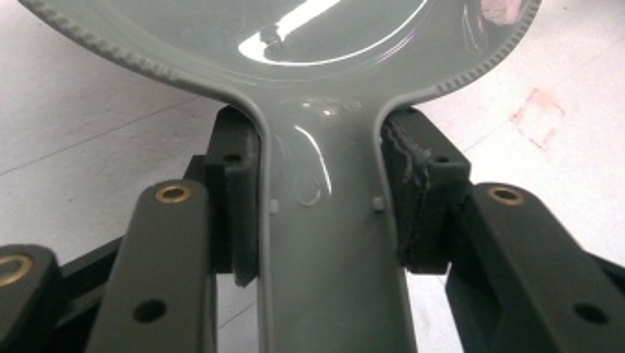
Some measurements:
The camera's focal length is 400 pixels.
Depth to the point at 387,304, please. Tell me briefly.
3.4 inches.
Is the camera more than 1 inch away from the point at 531,254?
Yep.
please estimate depth for the point at 513,43
Tell me briefly.
4.9 inches from the camera.
What's the depth of the point at 500,328 in this frame? Tell me briefly.
It's roughly 2.6 inches from the lens.
What's the distance to the point at 335,178 from the camera position? Tell me briefly.
About 3.8 inches from the camera.
the point at 208,259 further than 1 inch from cam
Yep.
